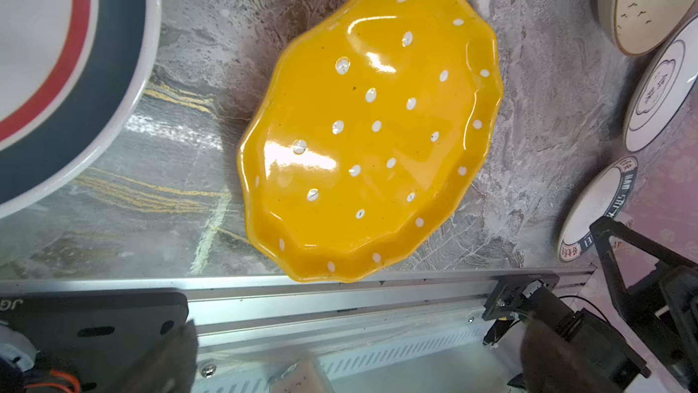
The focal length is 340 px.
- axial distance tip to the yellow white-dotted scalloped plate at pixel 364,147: 5.6 in.
